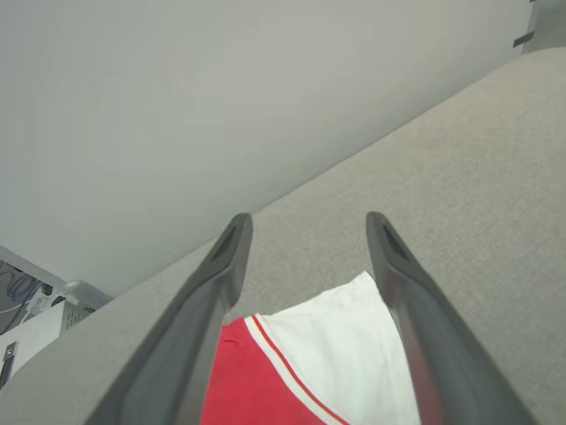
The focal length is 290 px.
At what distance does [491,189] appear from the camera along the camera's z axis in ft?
1.007

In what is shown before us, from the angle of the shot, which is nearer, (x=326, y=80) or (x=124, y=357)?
(x=124, y=357)

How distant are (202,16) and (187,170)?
258 millimetres

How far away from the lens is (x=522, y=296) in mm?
233

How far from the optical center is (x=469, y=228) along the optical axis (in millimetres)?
285

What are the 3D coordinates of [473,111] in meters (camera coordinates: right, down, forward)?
(0.286, -0.153, 0.410)

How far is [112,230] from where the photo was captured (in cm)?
58.0

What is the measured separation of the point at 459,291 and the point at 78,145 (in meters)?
0.550

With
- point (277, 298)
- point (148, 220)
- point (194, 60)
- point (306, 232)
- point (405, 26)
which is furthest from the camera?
point (148, 220)

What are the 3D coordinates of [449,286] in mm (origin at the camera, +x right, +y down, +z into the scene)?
(153, 68, 257)

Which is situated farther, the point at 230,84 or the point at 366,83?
the point at 366,83

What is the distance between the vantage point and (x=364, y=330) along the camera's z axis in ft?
0.837

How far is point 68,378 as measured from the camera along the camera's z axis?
1.125 feet

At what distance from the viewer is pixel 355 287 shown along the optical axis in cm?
28.3

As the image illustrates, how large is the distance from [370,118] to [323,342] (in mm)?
503

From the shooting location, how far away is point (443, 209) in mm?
310

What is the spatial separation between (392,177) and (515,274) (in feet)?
0.567

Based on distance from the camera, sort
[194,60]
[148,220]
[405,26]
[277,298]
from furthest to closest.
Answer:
[148,220] > [405,26] > [194,60] > [277,298]

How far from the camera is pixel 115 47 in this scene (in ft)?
1.258

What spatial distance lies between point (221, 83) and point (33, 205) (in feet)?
1.245

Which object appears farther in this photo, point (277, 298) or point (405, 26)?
point (405, 26)

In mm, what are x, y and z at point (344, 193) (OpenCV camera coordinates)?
(82, -26, 379)

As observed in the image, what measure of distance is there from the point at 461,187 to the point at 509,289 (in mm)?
128
